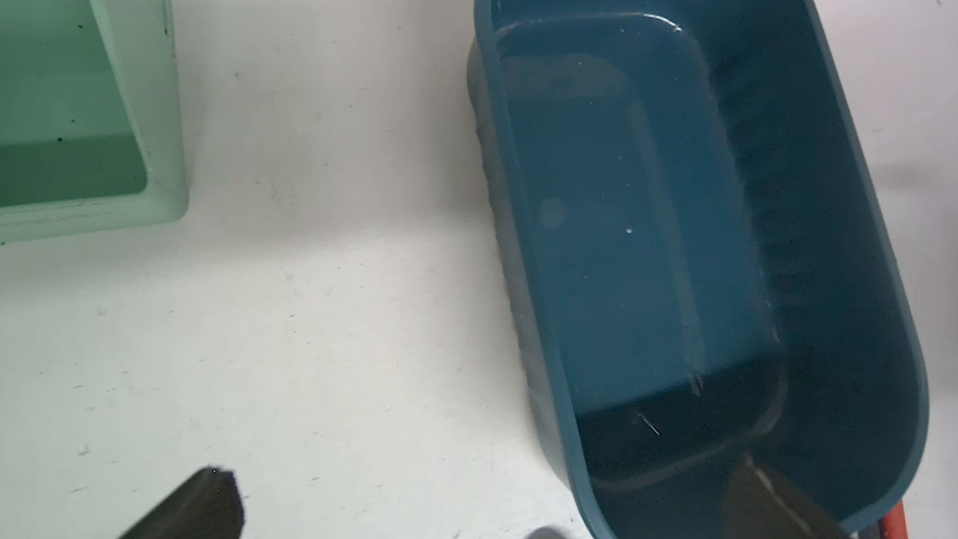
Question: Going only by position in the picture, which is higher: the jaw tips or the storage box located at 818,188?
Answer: the storage box located at 818,188

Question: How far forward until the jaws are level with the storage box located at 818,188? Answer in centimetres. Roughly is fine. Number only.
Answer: 16

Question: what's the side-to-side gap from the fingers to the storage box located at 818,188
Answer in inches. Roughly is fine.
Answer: right: 6

